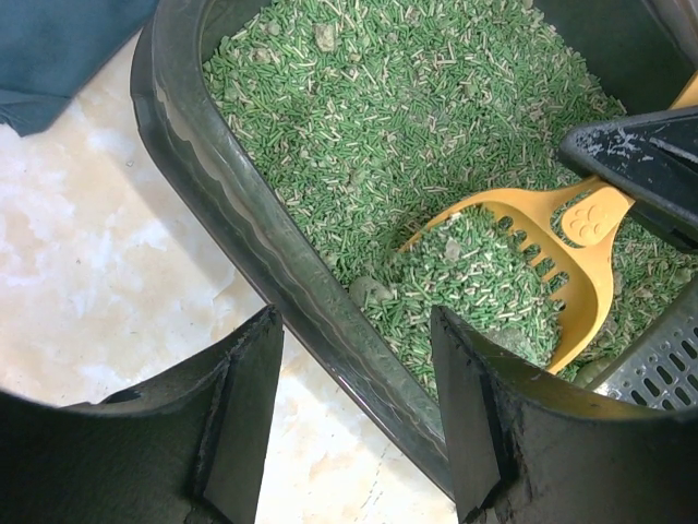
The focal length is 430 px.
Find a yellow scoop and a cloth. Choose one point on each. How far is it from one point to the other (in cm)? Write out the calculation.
Yellow scoop: pixel (592, 221), depth ≈ 18.7 cm
Cloth: pixel (57, 43), depth ≈ 21.6 cm
Gap across the image ≈ 27.5 cm
Depth gap = 21.6 − 18.7 = 2.9 cm
Total distance = √(gap across the image² + depth gap²) = √(27.5² + 2.9²) = 27.7 cm
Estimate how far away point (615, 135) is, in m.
0.189
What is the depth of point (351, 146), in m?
0.246
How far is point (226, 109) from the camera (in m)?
0.225
